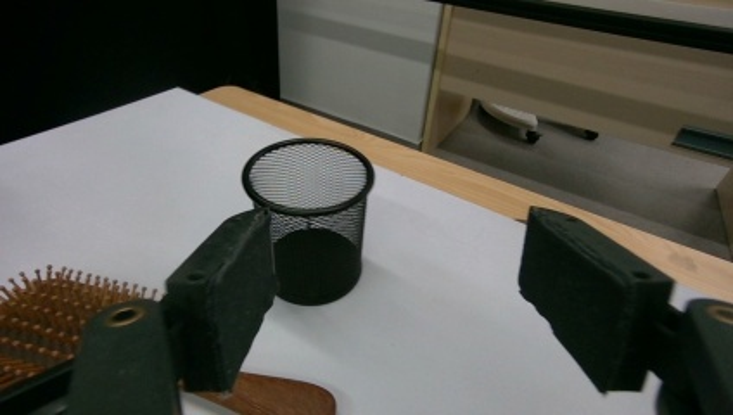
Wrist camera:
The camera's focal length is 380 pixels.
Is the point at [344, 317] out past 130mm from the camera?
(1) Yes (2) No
1
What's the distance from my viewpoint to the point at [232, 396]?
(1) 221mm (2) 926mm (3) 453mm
1
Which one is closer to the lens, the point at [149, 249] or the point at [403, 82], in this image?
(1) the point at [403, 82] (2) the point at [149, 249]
2
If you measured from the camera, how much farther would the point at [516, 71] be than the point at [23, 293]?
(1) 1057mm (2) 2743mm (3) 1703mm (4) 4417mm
1
